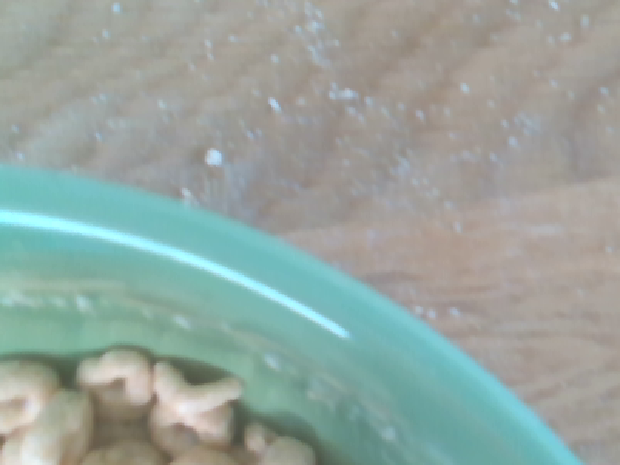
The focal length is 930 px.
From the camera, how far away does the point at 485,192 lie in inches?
5.77

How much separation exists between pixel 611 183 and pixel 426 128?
0.099 feet

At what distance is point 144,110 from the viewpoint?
15.3 cm

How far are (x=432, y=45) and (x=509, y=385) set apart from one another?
0.055 m

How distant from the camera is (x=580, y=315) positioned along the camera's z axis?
0.146m

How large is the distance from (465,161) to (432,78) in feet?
0.047

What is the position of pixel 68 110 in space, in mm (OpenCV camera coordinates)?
(-39, -20, 155)

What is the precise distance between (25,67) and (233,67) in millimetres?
34

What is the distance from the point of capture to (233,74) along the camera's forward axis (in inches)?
5.93

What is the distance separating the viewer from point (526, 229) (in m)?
0.146

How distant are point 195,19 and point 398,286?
0.054 metres

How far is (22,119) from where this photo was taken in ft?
0.511

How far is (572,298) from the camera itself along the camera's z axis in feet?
0.478

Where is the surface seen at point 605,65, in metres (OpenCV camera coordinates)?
(0.046, -0.026, 0.142)

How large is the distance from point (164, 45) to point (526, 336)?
2.92 inches

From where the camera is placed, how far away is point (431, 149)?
0.147 meters

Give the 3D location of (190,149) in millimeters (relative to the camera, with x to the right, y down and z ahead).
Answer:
(-19, -13, 152)

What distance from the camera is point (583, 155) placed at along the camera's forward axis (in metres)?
0.144
